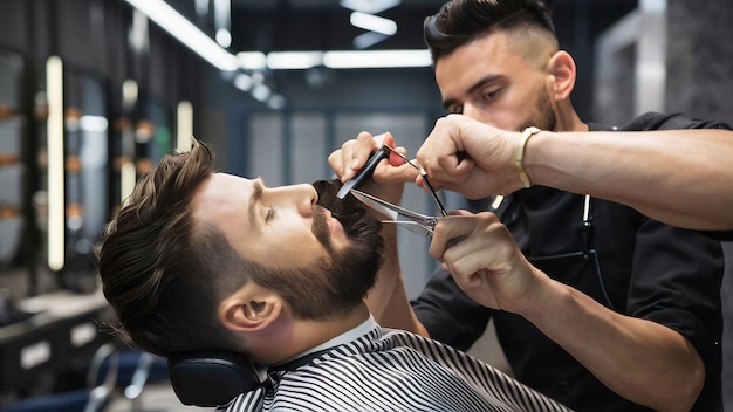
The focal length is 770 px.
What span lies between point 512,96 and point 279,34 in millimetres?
3766

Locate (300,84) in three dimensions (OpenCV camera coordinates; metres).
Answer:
(-0.48, -0.87, 5.55)

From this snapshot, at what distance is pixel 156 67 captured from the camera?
263 inches

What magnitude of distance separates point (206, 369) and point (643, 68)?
11.4 ft

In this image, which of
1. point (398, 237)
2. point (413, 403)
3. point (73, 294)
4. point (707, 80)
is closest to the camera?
point (413, 403)

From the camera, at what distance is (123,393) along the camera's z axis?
17.5ft

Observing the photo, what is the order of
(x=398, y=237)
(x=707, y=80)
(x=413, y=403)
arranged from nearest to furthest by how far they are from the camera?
(x=413, y=403) < (x=398, y=237) < (x=707, y=80)

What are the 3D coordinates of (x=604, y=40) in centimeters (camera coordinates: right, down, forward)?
(151, -105, 490)

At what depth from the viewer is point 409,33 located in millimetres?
5023

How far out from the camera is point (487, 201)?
2355 millimetres

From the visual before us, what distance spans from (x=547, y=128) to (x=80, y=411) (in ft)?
8.99

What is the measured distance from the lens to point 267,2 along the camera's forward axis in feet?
16.5

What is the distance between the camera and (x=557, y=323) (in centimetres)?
136

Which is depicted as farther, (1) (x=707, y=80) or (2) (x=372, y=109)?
(2) (x=372, y=109)

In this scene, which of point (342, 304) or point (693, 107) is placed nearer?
point (342, 304)

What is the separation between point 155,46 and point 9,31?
1928mm

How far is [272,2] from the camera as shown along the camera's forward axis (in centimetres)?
507

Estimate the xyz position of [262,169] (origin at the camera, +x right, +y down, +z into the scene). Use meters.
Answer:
(-0.74, -0.26, 5.49)

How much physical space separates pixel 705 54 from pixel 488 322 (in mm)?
2242

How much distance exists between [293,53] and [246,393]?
14.1 ft

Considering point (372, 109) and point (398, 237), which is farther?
point (372, 109)

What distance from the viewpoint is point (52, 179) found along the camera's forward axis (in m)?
5.14

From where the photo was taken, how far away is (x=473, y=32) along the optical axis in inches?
70.2
